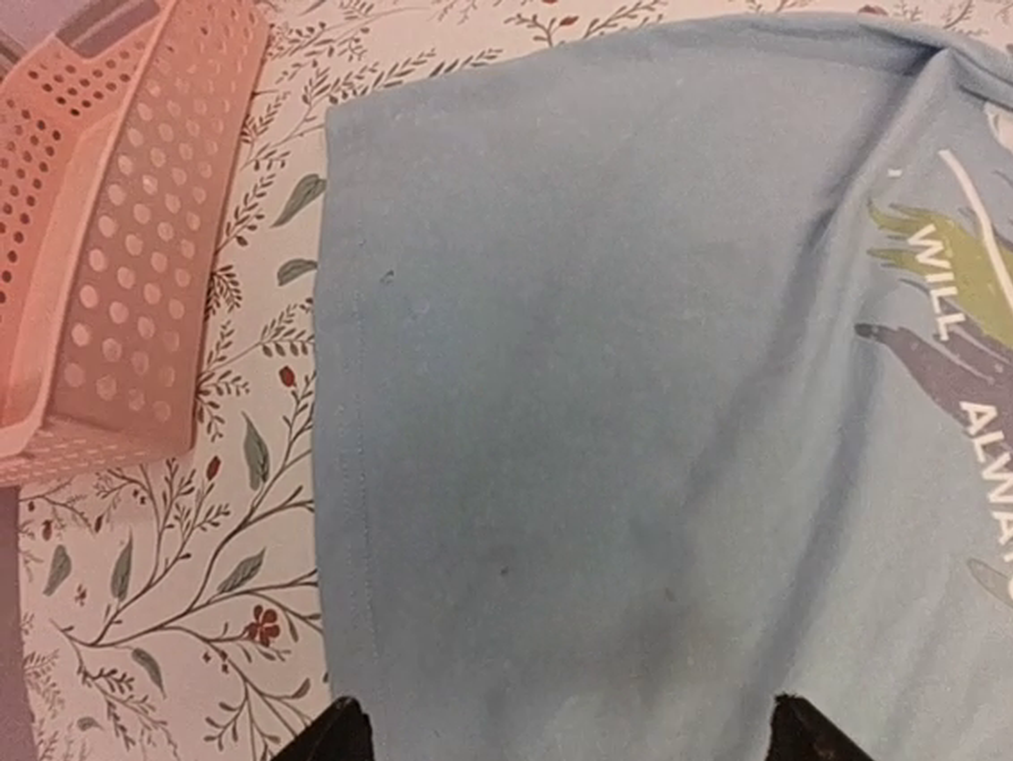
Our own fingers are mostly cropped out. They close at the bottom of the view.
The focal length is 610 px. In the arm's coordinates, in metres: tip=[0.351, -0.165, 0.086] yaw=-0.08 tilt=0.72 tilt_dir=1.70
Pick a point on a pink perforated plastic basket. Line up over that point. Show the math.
Pink perforated plastic basket: at (117, 135)
Spot straight below the gripper: (621, 664)
Offset right in the image ≈ -0.178 m
Offset up in the image ≈ 0.178 m
Image right, in the arm's axes = (cos(yaw), sin(yaw)) = (cos(-0.08), sin(-0.08)) = (0.997, -0.080)
Image up, in the arm's axes = (-sin(yaw), cos(yaw)) = (0.080, 0.997)
Move = offset right × image right + offset up × image up = -0.178 × (0.997, -0.080) + 0.178 × (0.080, 0.997) = (-0.163, 0.192) m
New position = tip + move = (0.351, -0.165) + (-0.163, 0.192) = (0.188, 0.027) m
Length of the move = √((-0.163)² + 0.192²) = 0.252 m
Lined up already (within 0.02 m)? 0.252 ≥ 0.02, so no
